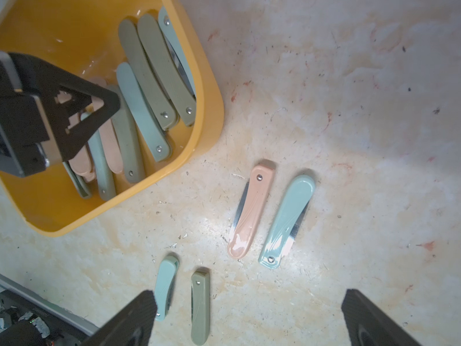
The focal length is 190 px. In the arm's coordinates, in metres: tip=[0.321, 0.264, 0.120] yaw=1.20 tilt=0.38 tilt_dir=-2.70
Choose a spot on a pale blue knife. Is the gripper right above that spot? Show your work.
Pale blue knife: at (287, 218)
Going straight down, the gripper lands at: (281, 218)
Gap right in the picture: about 0.005 m
Gap up in the picture: about 0.001 m
Picture right, in the arm's axes = (cos(yaw), sin(yaw)) = (cos(1.20), sin(1.20)) = (0.362, 0.932)
Picture up, in the arm's axes = (-sin(yaw), cos(yaw)) = (-0.932, 0.362)
Move = gap right * picture right + gap up * picture up = 0.005 * (0.362, 0.932) + 0.001 * (-0.932, 0.362) = (0.001, 0.005) m
New position = tip + move = (0.321, 0.264) + (0.001, 0.005) = (0.322, 0.269) m
Length of the move = sqrt(0.001^2 + 0.005^2) = 0.005 m
Lined up (within 0.02 m)? 0.005 < 0.02, so yes
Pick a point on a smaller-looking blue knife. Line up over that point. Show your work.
Smaller-looking blue knife: at (165, 285)
Going straight down, the gripper lands at: (281, 218)
Gap right in the picture: about -0.143 m
Gap up in the picture: about -0.099 m
Picture right, in the arm's axes = (cos(yaw), sin(yaw)) = (cos(1.20), sin(1.20)) = (0.362, 0.932)
Picture up, in the arm's axes = (-sin(yaw), cos(yaw)) = (-0.932, 0.362)
Move = gap right * picture right + gap up * picture up = -0.143 * (0.362, 0.932) + (-0.099) * (-0.932, 0.362) = (0.041, -0.169) m
New position = tip + move = (0.321, 0.264) + (0.041, -0.169) = (0.362, 0.095) m
Length of the move = sqrt(0.041^2 + (-0.169)^2) = 0.174 m
Already lined up (within 0.02 m)? 0.174 >= 0.02, so no
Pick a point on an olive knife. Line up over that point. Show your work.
Olive knife: at (200, 306)
Going straight down, the gripper lands at: (281, 218)
Gap right in the picture: about -0.096 m
Gap up in the picture: about -0.118 m
Picture right, in the arm's axes = (cos(yaw), sin(yaw)) = (cos(1.20), sin(1.20)) = (0.362, 0.932)
Picture up, in the arm's axes = (-sin(yaw), cos(yaw)) = (-0.932, 0.362)
Move = gap right * picture right + gap up * picture up = -0.096 * (0.362, 0.932) + (-0.118) * (-0.932, 0.362) = (0.075, -0.132) m
New position = tip + move = (0.321, 0.264) + (0.075, -0.132) = (0.396, 0.132) m
Length of the move = sqrt(0.075^2 + (-0.132)^2) = 0.152 m
Already lined up (within 0.02 m)? 0.152 >= 0.02, so no
